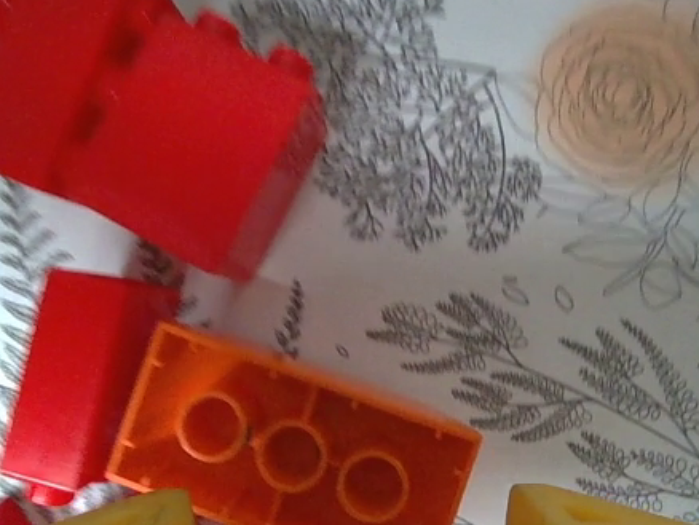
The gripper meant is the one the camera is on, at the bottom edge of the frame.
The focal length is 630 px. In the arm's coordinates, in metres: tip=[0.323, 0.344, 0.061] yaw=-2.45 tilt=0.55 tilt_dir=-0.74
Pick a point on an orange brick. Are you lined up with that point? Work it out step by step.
Orange brick: pixel (300, 453)
Spot straight below the gripper: (359, 484)
Error right in the image ≈ -0.011 m
Error up in the image ≈ 0.005 m
Image right, in the arm's axes = (cos(yaw), sin(yaw)) = (cos(-2.45), sin(-2.45)) = (-0.770, -0.638)
Image up, in the arm's axes = (-sin(yaw), cos(yaw)) = (0.638, -0.770)
Move = error right × image right + error up × image up = -0.011 × (-0.770, -0.638) + 0.005 × (0.638, -0.770) = (0.012, 0.003) m
New position = tip + move = (0.323, 0.344) + (0.012, 0.003) = (0.335, 0.347) m
Distance to move = √(0.012² + 0.003²) = 0.012 m
Lined up (within 0.02 m)? 0.012 < 0.02, so yes
